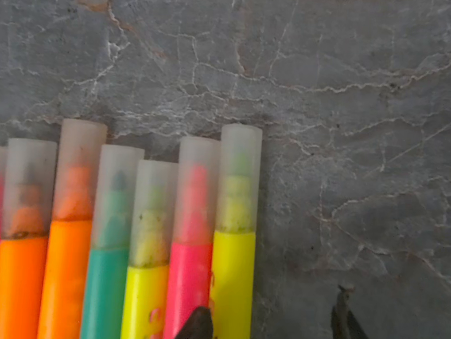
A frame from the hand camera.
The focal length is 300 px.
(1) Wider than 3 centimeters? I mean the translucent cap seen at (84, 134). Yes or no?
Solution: No
